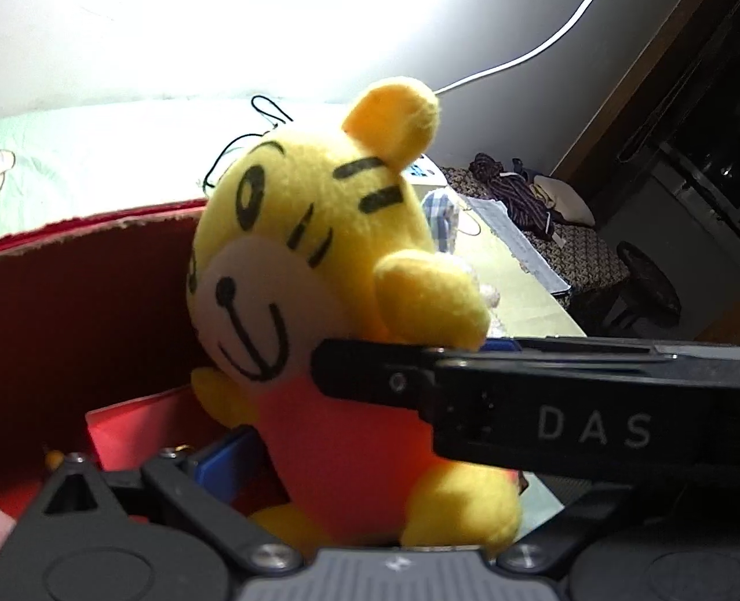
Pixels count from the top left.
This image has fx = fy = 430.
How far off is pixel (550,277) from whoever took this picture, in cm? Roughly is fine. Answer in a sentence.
From the viewpoint of this photo, pixel (550,277) is 85cm away.
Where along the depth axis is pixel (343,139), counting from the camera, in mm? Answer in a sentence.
The estimated depth of pixel (343,139) from the camera is 139mm.
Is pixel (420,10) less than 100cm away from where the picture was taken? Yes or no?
Yes
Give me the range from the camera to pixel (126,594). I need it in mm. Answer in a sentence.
Relative to the camera, pixel (126,594) sits at a depth of 44mm.
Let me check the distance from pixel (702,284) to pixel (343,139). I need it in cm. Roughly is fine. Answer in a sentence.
Pixel (702,284) and pixel (343,139) sit about 277cm from each other.
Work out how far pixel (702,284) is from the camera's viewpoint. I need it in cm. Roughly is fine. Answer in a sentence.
The camera sees pixel (702,284) at a depth of 205cm.
